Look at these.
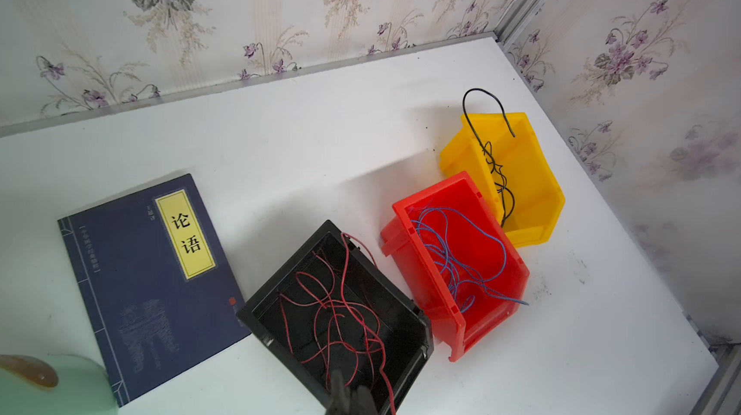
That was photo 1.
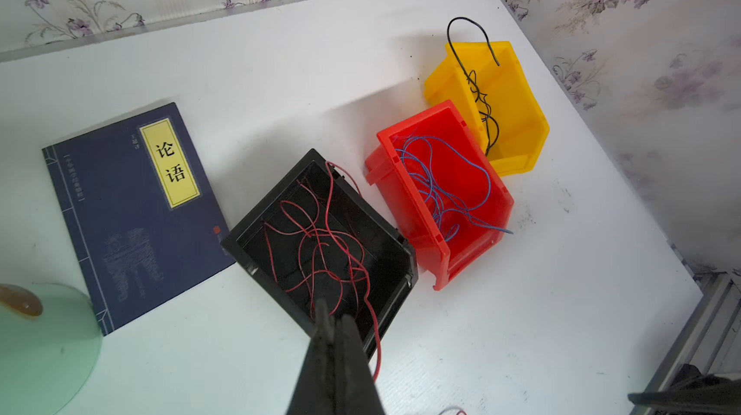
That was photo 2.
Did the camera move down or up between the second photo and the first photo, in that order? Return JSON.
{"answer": "up"}

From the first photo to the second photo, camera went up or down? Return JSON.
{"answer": "down"}

